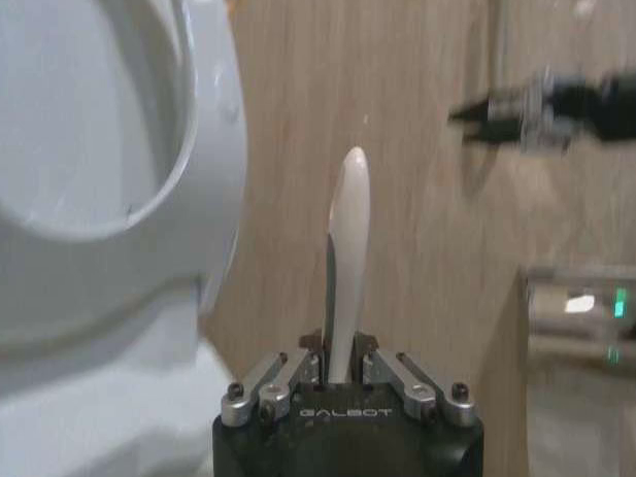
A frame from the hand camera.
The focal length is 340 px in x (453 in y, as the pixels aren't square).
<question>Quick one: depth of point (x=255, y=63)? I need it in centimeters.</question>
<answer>Point (x=255, y=63) sits about 78.2 centimeters away.</answer>
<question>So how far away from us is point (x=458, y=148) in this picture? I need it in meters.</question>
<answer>I'd say 0.612 meters.</answer>
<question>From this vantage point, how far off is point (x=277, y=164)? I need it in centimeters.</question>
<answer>Depth: 75.9 centimeters.</answer>
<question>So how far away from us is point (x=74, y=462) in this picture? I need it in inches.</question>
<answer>That's 11.2 inches.</answer>
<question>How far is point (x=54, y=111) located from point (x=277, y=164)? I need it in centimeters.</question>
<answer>I'd say 46.0 centimeters.</answer>
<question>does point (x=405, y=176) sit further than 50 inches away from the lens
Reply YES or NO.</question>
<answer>NO</answer>
